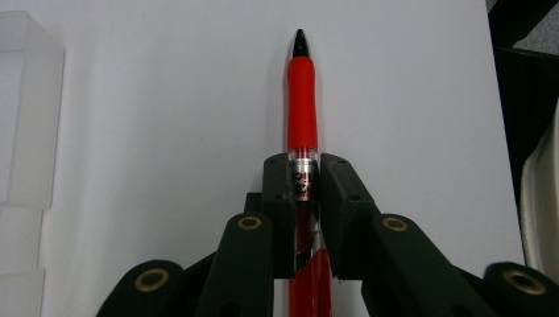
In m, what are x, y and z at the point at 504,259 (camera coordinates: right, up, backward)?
(0.085, -0.038, -0.107)

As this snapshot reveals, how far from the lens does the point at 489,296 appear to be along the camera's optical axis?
54 millimetres

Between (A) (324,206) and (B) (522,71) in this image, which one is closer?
(A) (324,206)

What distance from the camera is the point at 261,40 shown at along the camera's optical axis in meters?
0.129

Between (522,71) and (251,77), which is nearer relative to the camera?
(251,77)

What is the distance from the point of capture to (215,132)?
118mm

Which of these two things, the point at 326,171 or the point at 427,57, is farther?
the point at 427,57

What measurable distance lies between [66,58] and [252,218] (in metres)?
0.119

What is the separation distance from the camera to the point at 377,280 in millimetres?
67

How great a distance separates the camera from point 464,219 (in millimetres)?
111

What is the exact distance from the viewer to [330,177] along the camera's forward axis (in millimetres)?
83

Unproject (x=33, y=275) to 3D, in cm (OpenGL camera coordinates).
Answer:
(-8.9, -4.2, -10.3)

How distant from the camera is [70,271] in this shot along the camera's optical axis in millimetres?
104

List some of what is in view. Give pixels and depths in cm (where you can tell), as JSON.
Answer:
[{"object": "red pen", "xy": [302, 105], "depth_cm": 9.3}, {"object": "clear plastic case", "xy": [30, 112]}]

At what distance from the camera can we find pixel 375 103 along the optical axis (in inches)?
4.80

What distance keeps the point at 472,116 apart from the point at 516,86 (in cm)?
18.9

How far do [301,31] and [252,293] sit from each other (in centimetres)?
10.7

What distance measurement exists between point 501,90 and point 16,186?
33.7 cm
